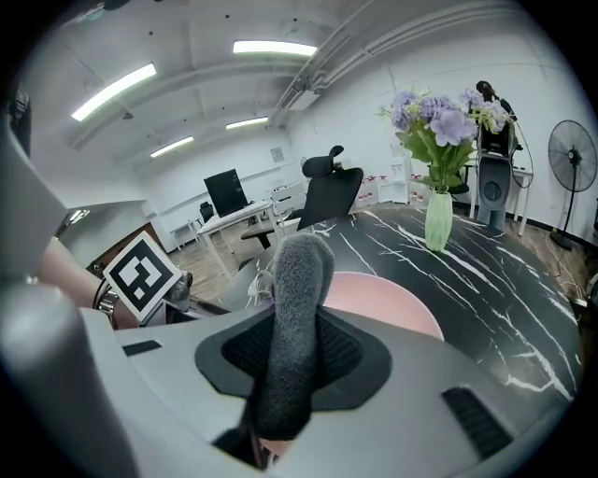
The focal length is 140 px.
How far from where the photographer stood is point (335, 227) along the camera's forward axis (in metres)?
0.496

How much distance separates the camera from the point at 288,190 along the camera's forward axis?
148.7cm

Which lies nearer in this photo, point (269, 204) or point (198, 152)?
point (269, 204)

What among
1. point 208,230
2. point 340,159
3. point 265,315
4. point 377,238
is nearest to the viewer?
point 265,315

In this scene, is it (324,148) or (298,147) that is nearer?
(324,148)

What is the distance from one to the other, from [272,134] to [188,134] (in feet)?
9.511

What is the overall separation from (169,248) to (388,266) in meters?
6.218

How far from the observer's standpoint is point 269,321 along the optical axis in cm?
8.4

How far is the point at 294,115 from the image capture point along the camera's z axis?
4.070m

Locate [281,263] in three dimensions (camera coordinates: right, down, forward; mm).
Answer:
(-13, 20, 101)

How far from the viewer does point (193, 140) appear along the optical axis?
348.2cm

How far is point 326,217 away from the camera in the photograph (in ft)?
2.547

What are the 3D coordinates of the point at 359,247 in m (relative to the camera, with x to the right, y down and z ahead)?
(0.153, 0.029, 0.347)

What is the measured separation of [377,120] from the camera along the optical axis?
2.084 m

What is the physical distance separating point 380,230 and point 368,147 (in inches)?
123.53

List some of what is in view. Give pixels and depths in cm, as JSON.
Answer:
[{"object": "grey cloth", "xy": [296, 280], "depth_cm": 9.6}]

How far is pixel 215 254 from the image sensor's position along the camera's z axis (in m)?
1.333

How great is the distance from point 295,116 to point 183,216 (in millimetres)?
5252
